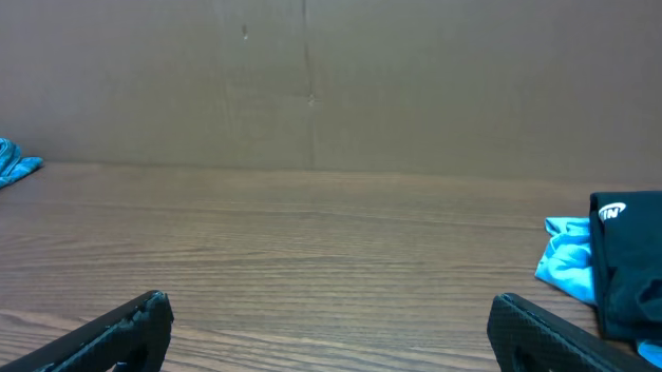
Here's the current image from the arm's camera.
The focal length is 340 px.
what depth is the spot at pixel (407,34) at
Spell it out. fifty-three centimetres
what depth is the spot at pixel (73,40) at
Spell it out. sixty centimetres
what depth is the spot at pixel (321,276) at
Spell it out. thirty-eight centimetres
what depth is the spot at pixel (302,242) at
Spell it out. forty-four centimetres
